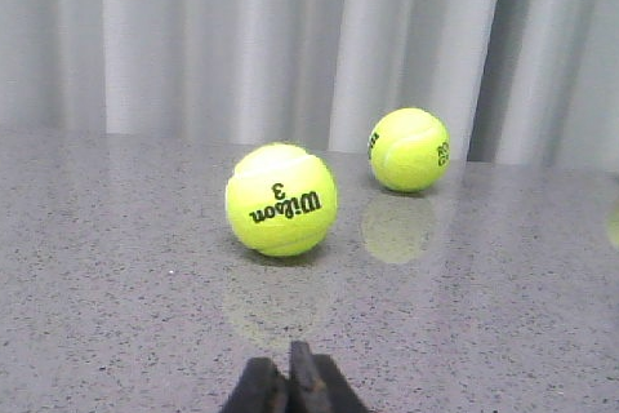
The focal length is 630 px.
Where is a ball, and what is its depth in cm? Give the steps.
Pixel: (280, 191)
Edge pixels: (281, 143), (281, 256)
Size in the image = 256 − 143 = 113 px
Actual size ≈ 6.8 cm
Depth = focal length × actual size / size in the image = 630 × 6.8 / 113 = 37.9 cm
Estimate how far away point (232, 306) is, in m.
0.334
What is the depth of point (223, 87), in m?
0.652
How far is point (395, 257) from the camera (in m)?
0.408
